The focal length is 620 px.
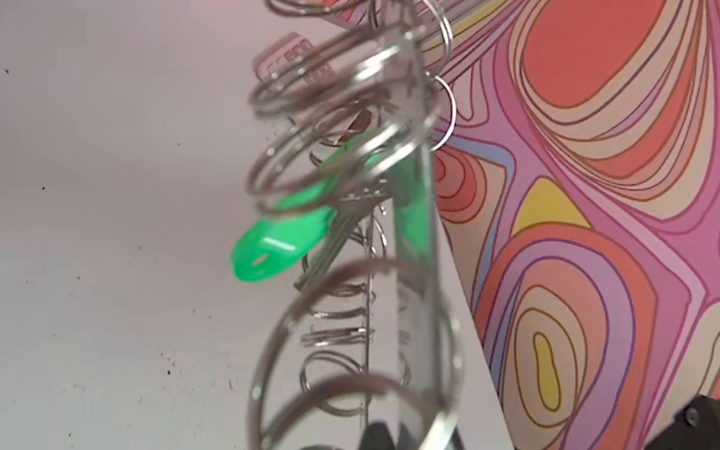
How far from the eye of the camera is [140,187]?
1.697 ft

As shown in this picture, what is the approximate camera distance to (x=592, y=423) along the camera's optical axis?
2.766 feet

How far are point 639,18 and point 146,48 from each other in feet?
2.060

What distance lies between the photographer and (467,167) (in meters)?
0.953

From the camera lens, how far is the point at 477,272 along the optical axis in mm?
945

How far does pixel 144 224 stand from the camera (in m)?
0.509

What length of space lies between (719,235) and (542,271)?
234 millimetres

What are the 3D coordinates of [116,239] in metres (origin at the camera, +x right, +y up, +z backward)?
(-0.180, -0.005, -0.486)

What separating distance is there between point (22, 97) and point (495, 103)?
25.75 inches

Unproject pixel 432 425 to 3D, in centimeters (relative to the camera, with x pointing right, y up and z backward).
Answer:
(1.0, -2.3, -8.5)

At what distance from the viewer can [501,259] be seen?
918 millimetres

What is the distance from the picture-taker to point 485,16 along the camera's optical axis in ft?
3.051

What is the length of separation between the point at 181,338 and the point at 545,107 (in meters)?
0.599

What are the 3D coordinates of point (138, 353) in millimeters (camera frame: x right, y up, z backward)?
(-154, -80, -472)

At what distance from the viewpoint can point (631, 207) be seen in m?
0.800

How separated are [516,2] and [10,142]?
0.714 metres

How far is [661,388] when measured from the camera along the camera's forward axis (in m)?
0.787

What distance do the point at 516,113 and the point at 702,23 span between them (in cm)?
27.7
